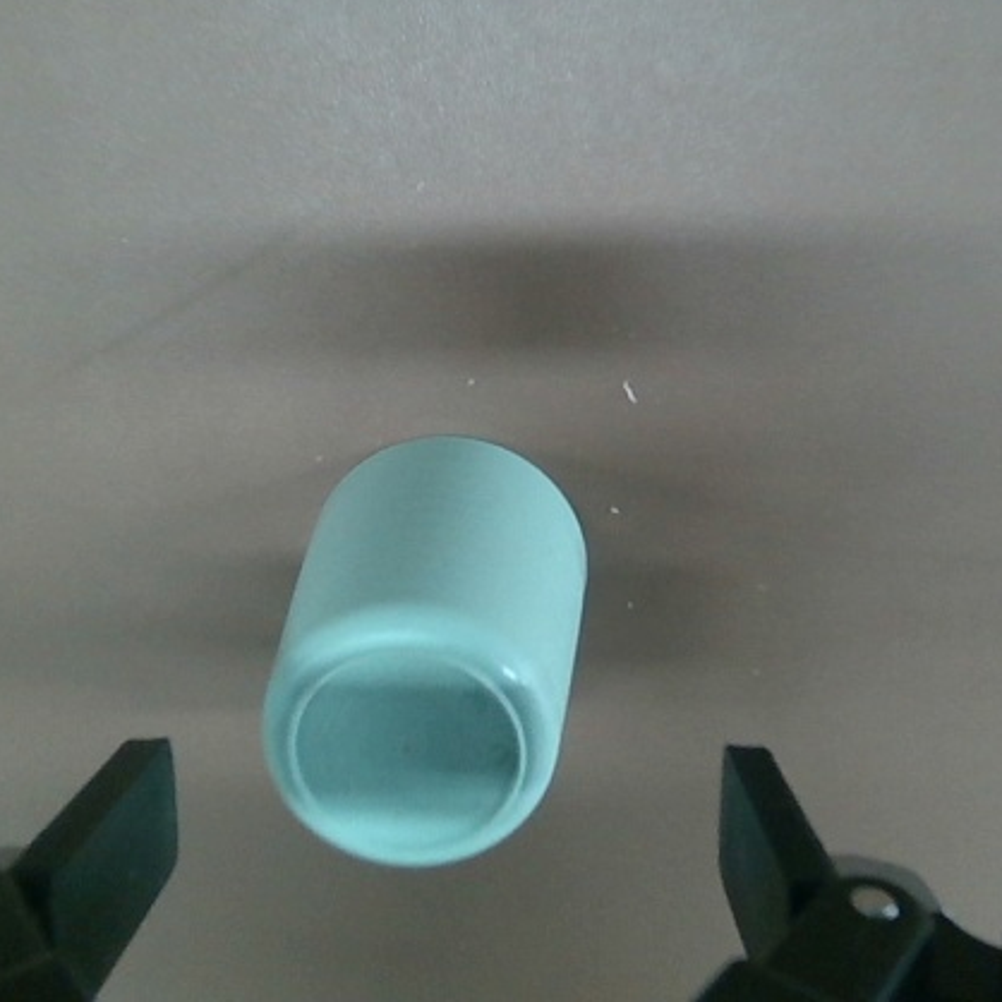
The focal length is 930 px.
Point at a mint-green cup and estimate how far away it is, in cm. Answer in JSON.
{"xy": [413, 713], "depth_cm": 17.1}
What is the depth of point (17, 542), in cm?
25.1
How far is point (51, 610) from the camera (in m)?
0.256
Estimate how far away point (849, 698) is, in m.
0.260
